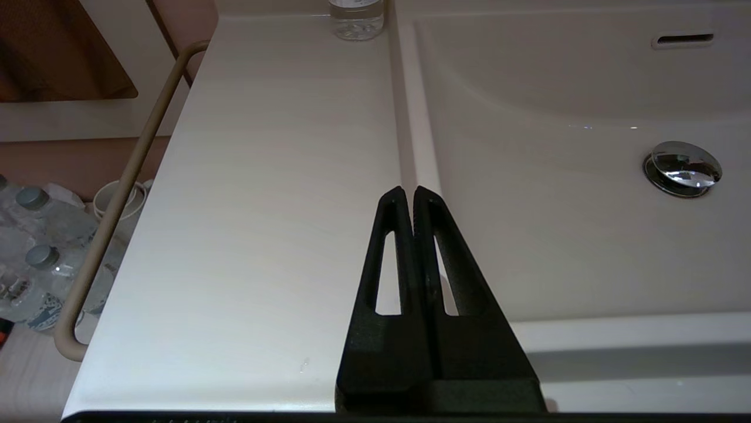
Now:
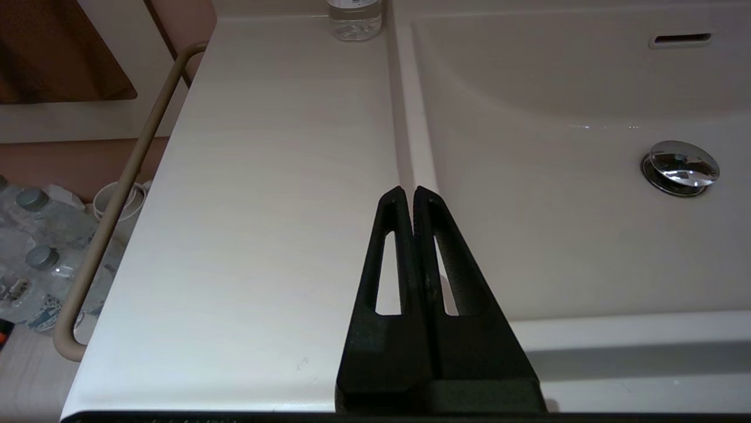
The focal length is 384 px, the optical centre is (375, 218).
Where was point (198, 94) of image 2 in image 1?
[199, 93]
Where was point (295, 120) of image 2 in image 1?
[297, 119]
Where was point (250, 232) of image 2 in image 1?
[251, 232]
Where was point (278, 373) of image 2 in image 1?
[279, 373]
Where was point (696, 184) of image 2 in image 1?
[698, 185]
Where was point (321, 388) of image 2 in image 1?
[322, 388]
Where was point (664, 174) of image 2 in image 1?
[666, 174]
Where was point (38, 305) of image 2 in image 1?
[38, 304]
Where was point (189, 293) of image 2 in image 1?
[190, 293]
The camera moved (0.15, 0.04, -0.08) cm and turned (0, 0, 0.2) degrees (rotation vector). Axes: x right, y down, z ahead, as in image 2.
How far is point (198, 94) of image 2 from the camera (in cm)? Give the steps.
Same point in image 1: (199, 93)
Lens distortion: small
Corrected for the turn = (199, 93) rotated by (0, 0, -0.2) degrees = (199, 94)
Disparity in x = 199 − 198 = 1 px, too small to triangulate
Estimated depth ≈ 44.3 cm
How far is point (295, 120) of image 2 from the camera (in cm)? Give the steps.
Same point in image 1: (297, 119)
Lens distortion: small
Corrected for the turn = (297, 119) rotated by (0, 0, -0.2) degrees = (297, 119)
Disparity in x = 297 − 295 = 2 px, too small to triangulate
Estimated depth ≈ 41.1 cm
